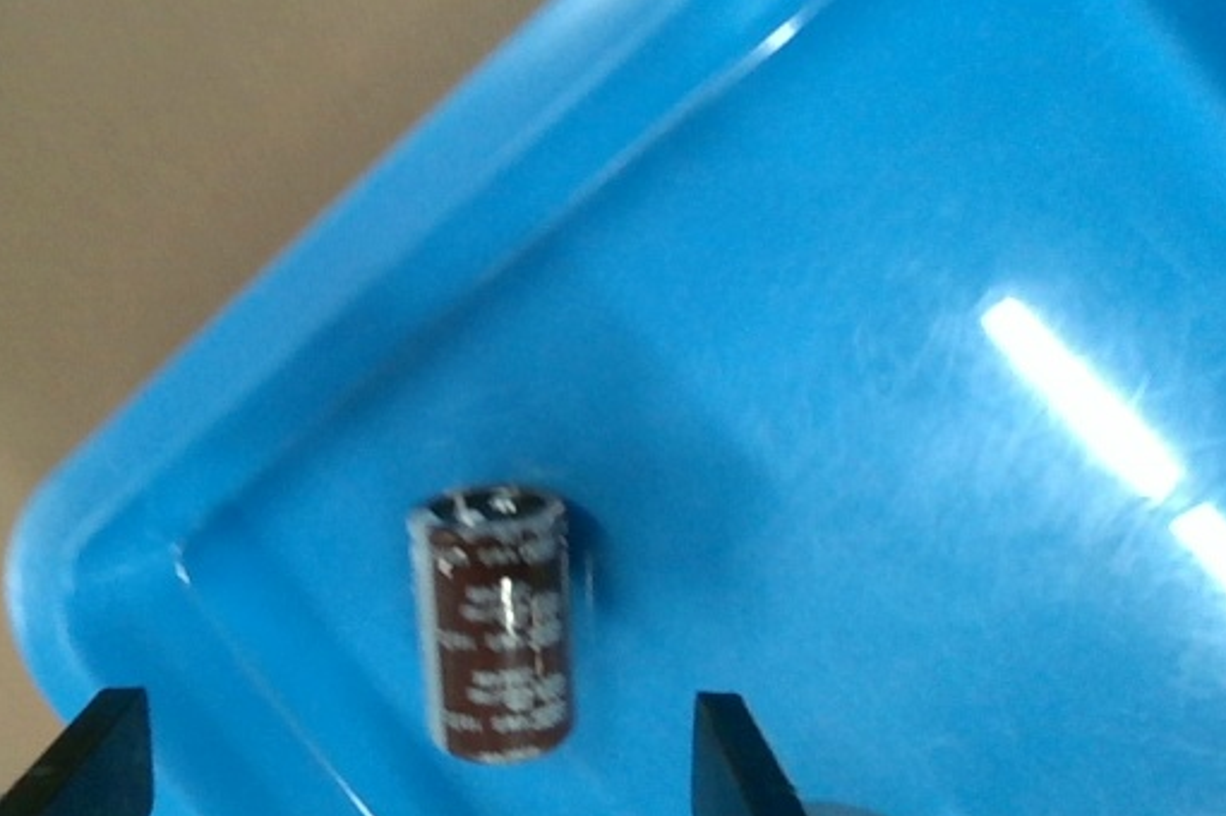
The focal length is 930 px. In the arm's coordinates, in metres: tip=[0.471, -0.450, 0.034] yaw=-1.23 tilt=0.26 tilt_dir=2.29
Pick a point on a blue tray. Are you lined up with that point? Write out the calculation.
Blue tray: at (816, 250)
Spot straight below the gripper: (435, 720)
Offset right in the image ≈ 0.066 m
Offset up in the image ≈ 0.085 m
Image right, in the arm's axes = (cos(yaw), sin(yaw)) = (cos(-1.23), sin(-1.23)) = (0.334, -0.942)
Image up, in the arm's axes = (-sin(yaw), cos(yaw)) = (0.942, 0.334)
Move = offset right × image right + offset up × image up = 0.066 × (0.334, -0.942) + 0.085 × (0.942, 0.334) = (0.102, -0.034) m
Target = tip + move = (0.471, -0.450) + (0.102, -0.034) = (0.573, -0.484) m
Length of the move = √(0.102² + (-0.034)²) = 0.108 m
Lined up (within 0.02 m)? 0.108 ≥ 0.02, so no
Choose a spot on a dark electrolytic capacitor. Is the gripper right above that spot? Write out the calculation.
Dark electrolytic capacitor: at (490, 548)
Spot straight below the gripper: (435, 720)
Offset right in the image ≈ 0.011 m
Offset up in the image ≈ 0.034 m
Image right, in the arm's axes = (cos(yaw), sin(yaw)) = (cos(-1.23), sin(-1.23)) = (0.334, -0.942)
Image up, in the arm's axes = (-sin(yaw), cos(yaw)) = (0.942, 0.334)
Move = offset right × image right + offset up × image up = 0.011 × (0.334, -0.942) + 0.034 × (0.942, 0.334) = (0.036, 0.001) m
Target = tip + move = (0.471, -0.450) + (0.036, 0.001) = (0.507, -0.449) m
Length of the move = √(0.036² + 0.001²) = 0.036 m
Lined up (within 0.02 m)? 0.036 ≥ 0.02, so no
